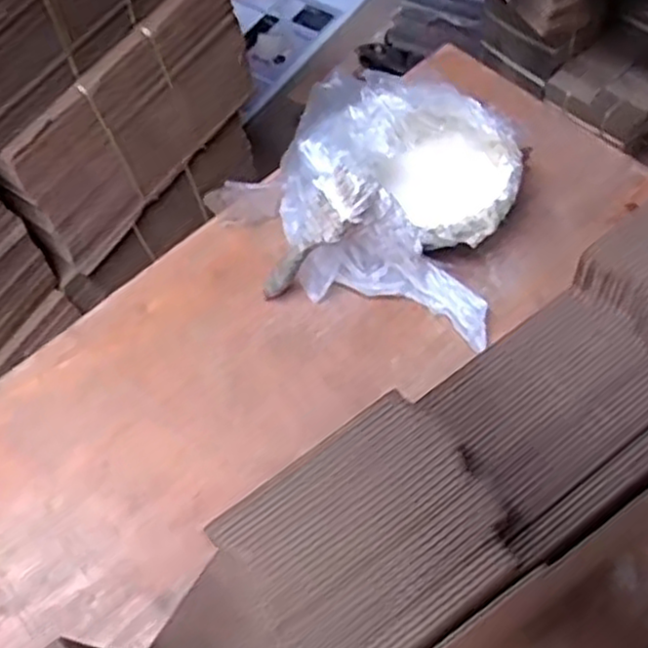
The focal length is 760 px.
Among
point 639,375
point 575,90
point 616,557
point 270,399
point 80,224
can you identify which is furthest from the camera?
point 575,90

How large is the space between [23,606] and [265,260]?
0.397 meters

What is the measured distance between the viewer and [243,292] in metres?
0.815

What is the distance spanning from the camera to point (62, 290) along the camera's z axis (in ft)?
4.312

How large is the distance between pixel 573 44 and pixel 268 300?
99.2 cm

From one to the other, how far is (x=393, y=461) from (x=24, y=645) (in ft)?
1.785

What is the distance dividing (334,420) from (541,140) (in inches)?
16.27

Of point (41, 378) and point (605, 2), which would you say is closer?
point (41, 378)

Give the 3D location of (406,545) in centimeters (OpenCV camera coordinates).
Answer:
(2.6, 6.9, 24.1)

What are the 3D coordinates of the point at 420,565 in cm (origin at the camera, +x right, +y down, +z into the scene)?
(3.0, 7.4, 23.7)

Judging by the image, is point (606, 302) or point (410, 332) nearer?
point (606, 302)

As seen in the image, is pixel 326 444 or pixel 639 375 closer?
pixel 326 444

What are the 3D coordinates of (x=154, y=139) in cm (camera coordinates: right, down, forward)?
(-28.9, -31.7, 129.3)

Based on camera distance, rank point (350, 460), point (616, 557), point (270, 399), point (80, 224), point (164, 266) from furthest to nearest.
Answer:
point (80, 224) > point (164, 266) > point (270, 399) > point (616, 557) > point (350, 460)

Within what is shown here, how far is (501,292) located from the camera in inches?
31.60

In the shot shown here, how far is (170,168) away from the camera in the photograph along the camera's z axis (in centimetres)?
135.8

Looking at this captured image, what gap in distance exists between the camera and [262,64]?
2041 mm

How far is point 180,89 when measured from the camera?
1.279 m

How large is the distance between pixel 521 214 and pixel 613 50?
776 mm

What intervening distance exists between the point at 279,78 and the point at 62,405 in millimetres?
1438

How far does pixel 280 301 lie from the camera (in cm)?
80.3

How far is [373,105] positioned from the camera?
77.2cm

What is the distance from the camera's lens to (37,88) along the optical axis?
1.079m
